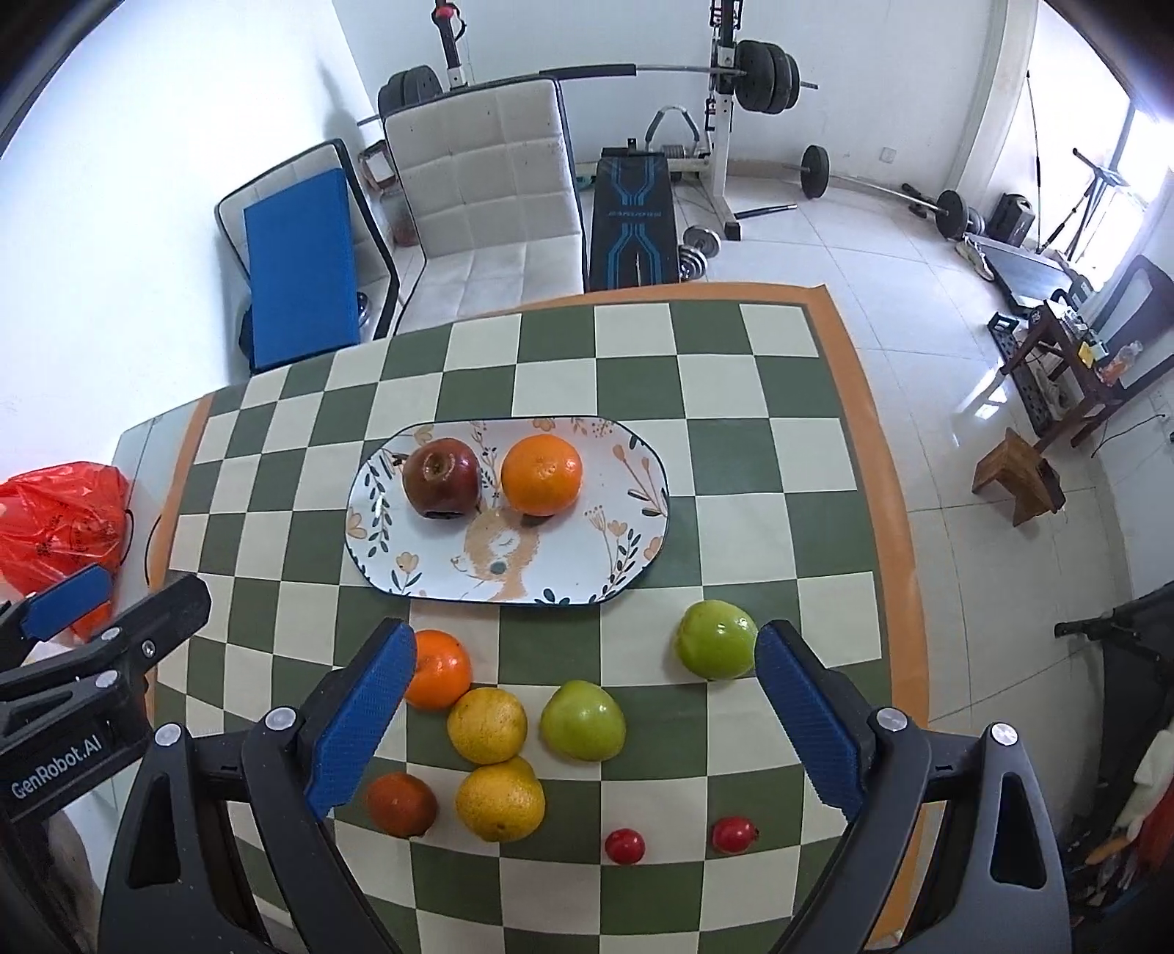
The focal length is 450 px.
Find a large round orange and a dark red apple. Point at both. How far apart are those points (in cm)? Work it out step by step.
Large round orange: at (540, 468), depth ≈ 32.9 cm
Dark red apple: at (442, 472), depth ≈ 33.0 cm
Gap in the image plane ≈ 7.5 cm
Depth gap = 33.0 - 32.9 = 0.1 cm
Total distance = √(gap in the image plane² + depth gap²) = √(7.5² + 0.1²) = 7.5 cm
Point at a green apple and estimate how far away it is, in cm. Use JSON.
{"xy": [580, 723], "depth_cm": 26.9}
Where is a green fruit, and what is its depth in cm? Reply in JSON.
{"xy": [715, 634], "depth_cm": 27.8}
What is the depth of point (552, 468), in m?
0.329
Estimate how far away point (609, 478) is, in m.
0.372
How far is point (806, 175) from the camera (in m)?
1.582
